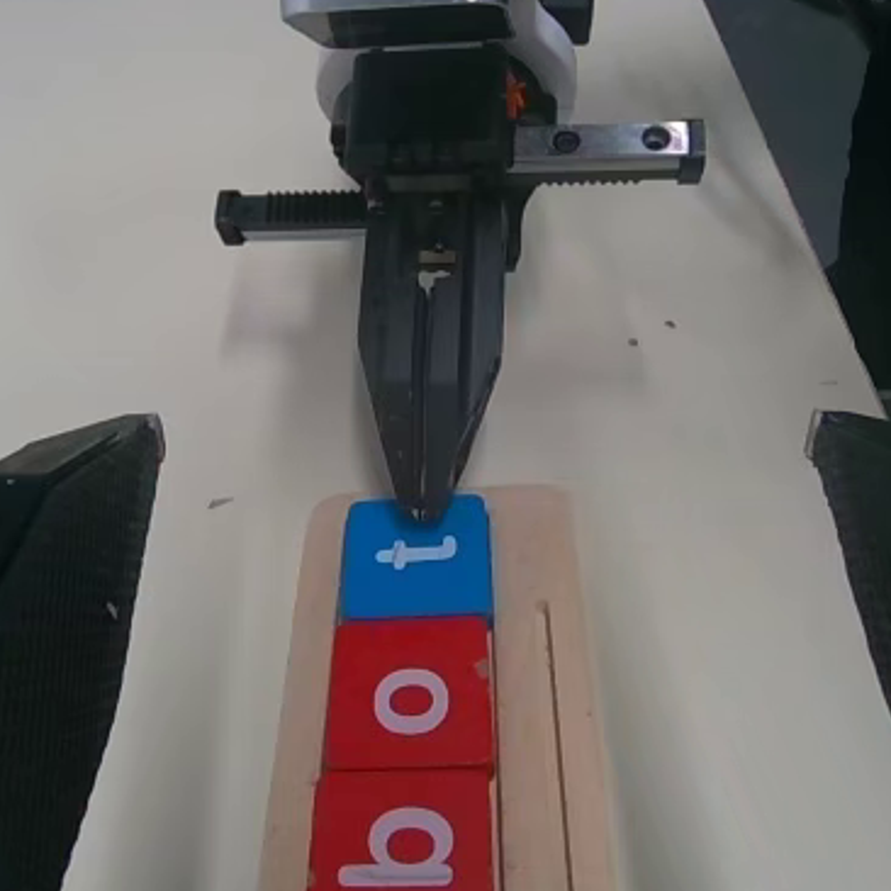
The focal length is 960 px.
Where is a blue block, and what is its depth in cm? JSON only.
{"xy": [405, 570], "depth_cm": 19.8}
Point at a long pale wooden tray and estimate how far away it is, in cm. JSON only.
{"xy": [551, 780], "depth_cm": 17.6}
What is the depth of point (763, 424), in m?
0.240
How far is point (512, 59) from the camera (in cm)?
21.5
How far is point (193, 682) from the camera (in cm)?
20.7
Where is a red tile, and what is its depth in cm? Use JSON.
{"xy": [412, 680], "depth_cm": 18.1}
